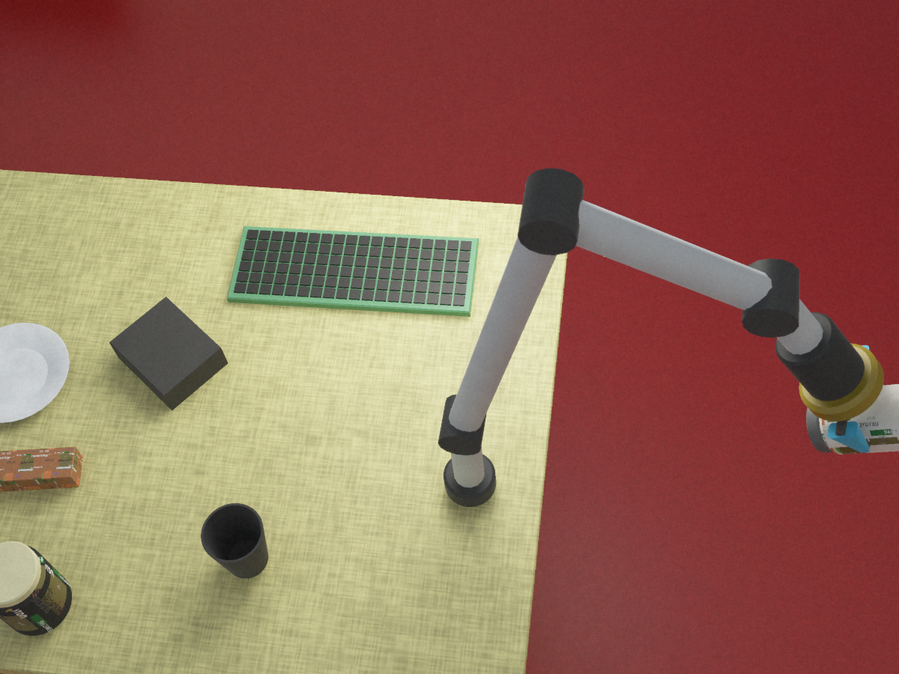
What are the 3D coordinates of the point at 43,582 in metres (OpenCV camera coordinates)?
(-0.495, 0.299, 1.507)

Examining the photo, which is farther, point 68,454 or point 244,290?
point 244,290

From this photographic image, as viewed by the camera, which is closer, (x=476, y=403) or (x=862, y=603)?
(x=476, y=403)

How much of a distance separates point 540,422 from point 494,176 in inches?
51.74

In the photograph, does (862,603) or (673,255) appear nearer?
(673,255)

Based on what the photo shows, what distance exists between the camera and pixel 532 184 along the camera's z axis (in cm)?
108.0

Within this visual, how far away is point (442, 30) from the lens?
3147 mm

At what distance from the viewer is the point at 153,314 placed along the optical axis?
69.26 inches

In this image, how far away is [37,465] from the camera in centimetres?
166.5

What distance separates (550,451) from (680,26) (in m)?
1.218

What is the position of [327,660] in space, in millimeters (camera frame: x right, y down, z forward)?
(-153, 403, 1540)

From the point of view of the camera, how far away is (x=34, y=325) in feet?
5.903

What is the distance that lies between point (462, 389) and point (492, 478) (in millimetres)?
257

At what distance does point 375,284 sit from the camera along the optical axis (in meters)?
1.799

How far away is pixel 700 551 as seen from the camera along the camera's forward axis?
241.1cm

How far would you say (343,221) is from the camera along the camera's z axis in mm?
1877

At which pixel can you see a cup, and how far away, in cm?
[236,540], 161.6 cm

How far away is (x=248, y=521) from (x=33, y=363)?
0.443m
